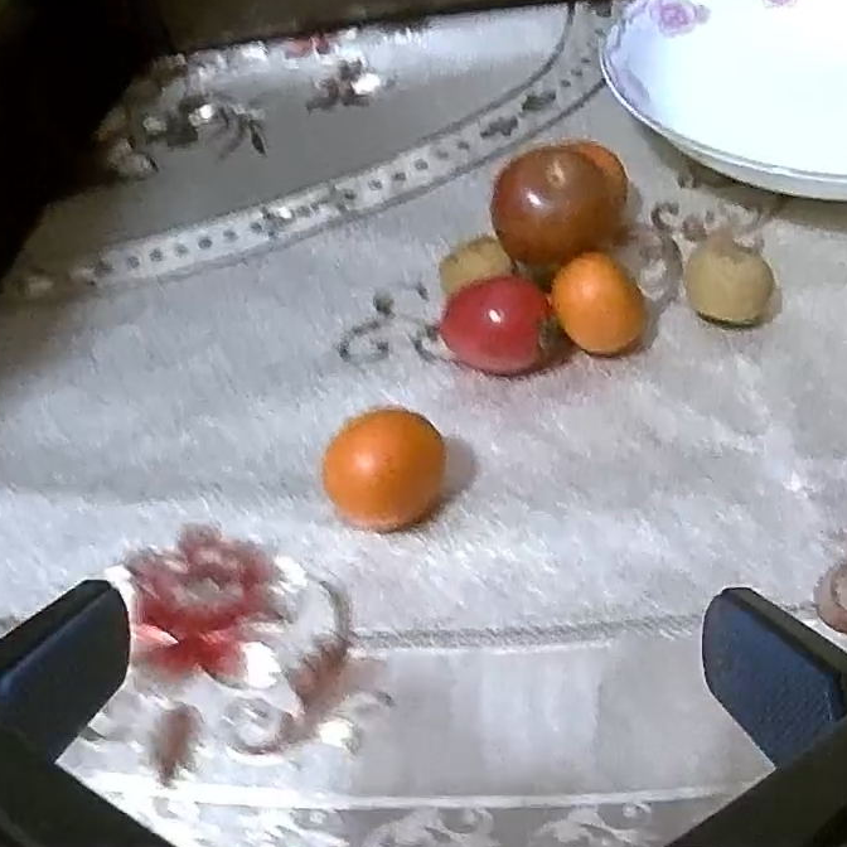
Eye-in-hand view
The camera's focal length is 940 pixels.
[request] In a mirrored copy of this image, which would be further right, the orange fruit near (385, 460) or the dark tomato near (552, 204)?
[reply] the orange fruit
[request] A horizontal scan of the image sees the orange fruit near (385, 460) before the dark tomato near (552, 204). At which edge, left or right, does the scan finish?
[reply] right
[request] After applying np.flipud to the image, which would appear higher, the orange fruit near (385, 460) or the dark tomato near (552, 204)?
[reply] the orange fruit
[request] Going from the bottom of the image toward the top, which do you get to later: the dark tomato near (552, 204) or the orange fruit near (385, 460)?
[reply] the dark tomato
